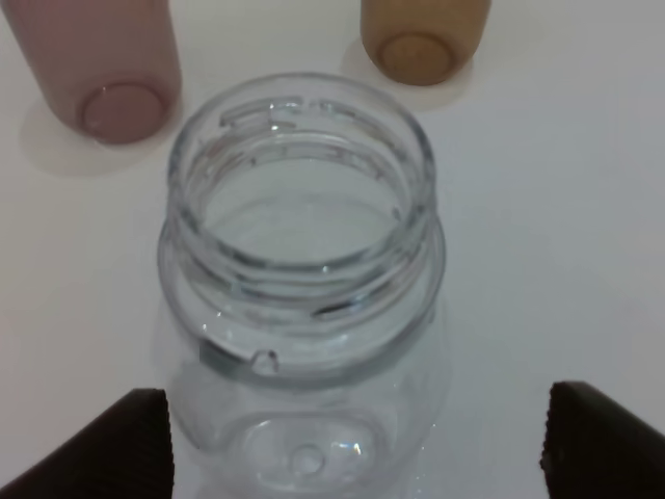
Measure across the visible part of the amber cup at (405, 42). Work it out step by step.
Physical size: about 6.0 cm
Endpoints: (363, 42), (479, 42)
Apparent size = 479 - 363 = 116 px
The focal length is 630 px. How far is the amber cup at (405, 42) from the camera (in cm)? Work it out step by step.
Depth = focal length * physical size / apparent size = 630 * 6.0 / 116 = 32.6 cm
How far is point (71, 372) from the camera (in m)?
0.237
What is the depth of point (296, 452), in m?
0.220
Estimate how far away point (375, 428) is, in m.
0.228
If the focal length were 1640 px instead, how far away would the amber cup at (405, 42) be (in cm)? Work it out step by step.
Depth = focal length * physical size / apparent size = 1640 * 6.0 / 116 = 84.8 cm
